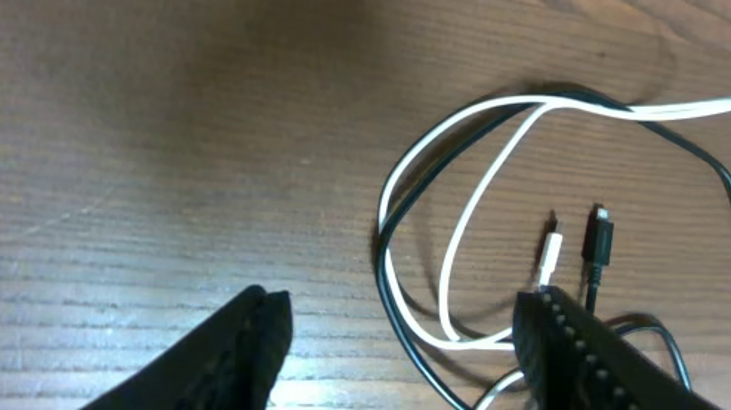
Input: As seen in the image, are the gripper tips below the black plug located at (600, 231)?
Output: yes
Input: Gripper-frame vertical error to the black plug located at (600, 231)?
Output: 6.6 centimeters down
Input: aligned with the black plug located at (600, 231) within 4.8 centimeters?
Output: no
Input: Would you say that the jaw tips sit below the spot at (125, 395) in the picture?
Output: no
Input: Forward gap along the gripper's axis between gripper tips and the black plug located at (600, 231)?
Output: 11.7 centimeters
